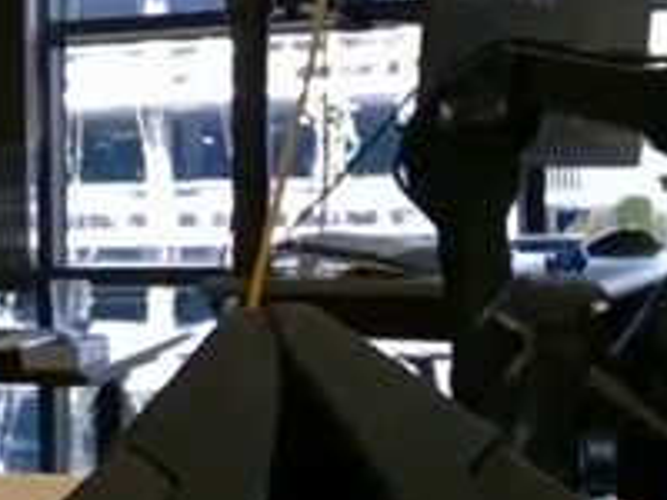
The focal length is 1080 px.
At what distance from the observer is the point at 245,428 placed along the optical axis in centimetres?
7.8

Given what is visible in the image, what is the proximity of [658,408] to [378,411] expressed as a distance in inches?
20.65

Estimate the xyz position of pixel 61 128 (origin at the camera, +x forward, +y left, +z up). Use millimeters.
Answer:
(3257, 846, 376)

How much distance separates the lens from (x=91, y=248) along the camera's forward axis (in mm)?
3271

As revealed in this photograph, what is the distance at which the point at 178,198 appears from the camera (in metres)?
3.265

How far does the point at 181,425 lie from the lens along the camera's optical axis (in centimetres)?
7.8

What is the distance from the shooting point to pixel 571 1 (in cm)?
135.4

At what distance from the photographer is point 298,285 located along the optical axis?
1291 millimetres

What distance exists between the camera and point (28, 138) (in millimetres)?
3183

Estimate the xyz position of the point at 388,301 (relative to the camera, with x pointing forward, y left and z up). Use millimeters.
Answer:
(1225, -55, -55)

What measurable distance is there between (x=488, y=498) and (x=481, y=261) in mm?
731

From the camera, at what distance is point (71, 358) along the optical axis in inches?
82.63

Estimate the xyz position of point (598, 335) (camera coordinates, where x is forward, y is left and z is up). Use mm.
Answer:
(579, -130, -42)

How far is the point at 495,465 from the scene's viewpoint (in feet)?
0.242
